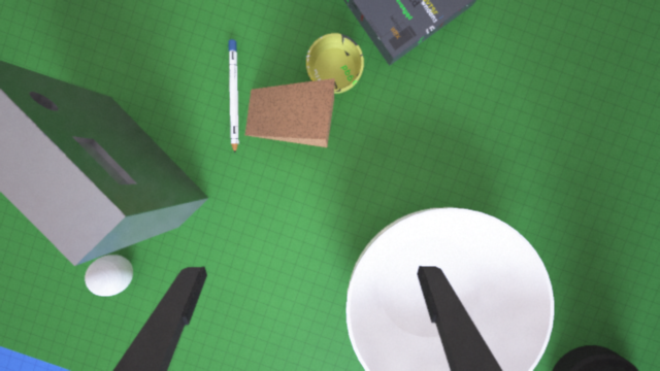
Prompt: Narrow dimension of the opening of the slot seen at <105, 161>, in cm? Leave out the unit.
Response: 2.1

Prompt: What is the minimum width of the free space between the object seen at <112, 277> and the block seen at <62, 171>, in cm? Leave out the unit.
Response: 5.5

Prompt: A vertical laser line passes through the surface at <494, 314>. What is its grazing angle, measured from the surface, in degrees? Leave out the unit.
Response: 48

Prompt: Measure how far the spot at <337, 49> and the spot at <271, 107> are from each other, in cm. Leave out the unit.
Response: 9.2

